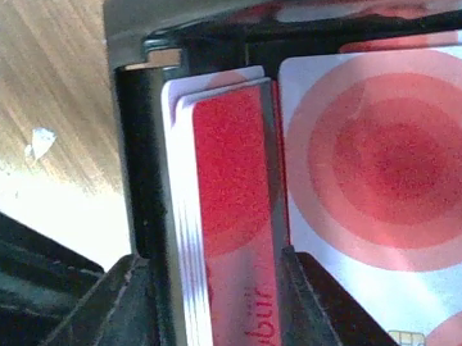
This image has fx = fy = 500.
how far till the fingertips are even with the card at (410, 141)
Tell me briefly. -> That'd be 2.9 cm.
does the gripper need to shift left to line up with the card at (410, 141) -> Nope
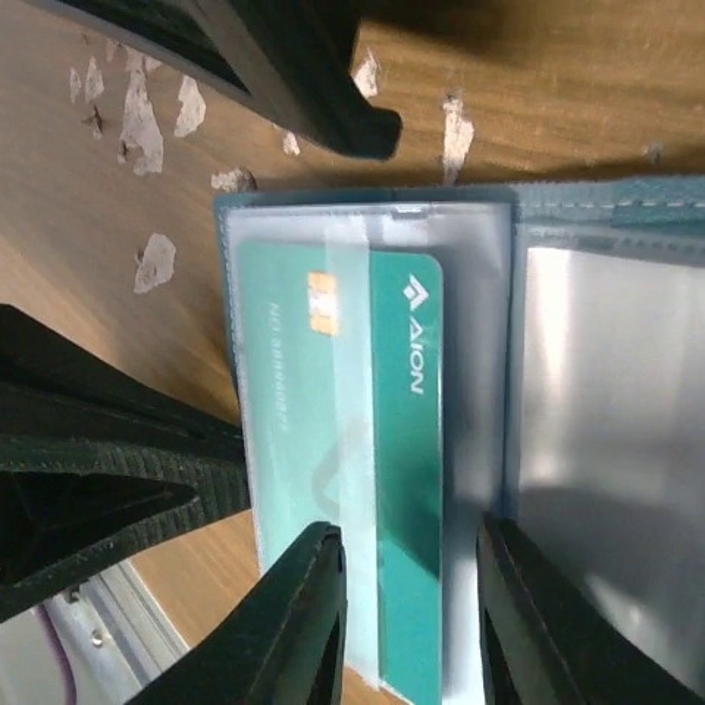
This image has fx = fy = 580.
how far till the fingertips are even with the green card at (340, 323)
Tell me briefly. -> That'd be 2.1 cm.
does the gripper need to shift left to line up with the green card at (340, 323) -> Yep
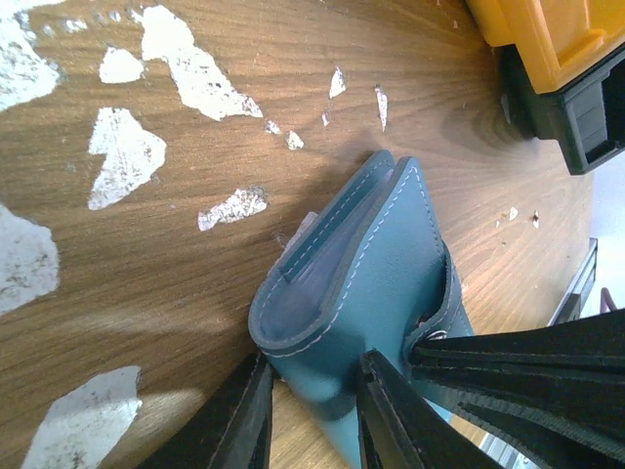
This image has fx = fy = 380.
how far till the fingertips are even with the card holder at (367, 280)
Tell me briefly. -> That'd be 0.9 cm.
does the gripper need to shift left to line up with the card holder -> Nope
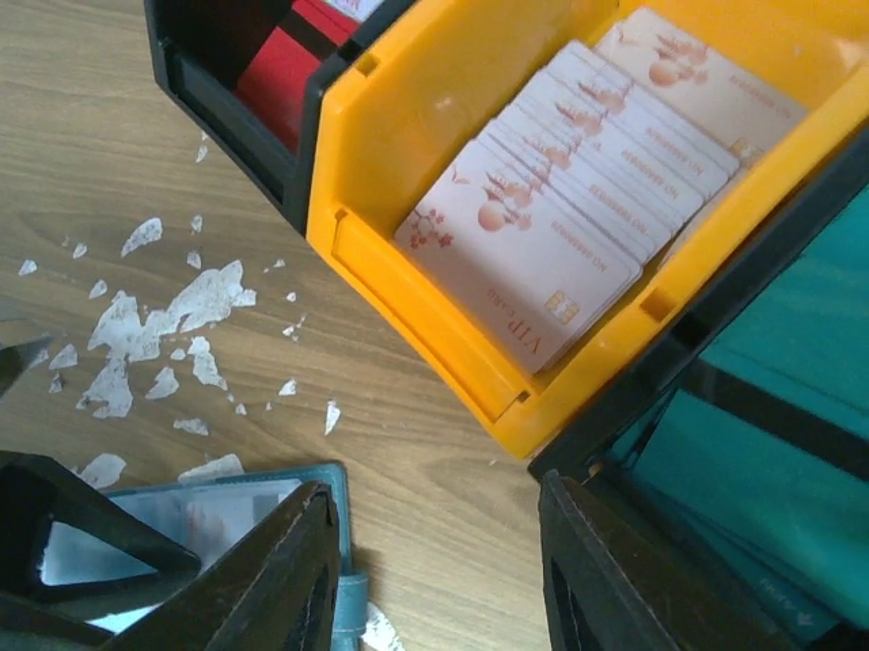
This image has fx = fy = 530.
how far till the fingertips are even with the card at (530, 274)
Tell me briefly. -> That'd be 12.3 cm.
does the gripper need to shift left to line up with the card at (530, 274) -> Nope
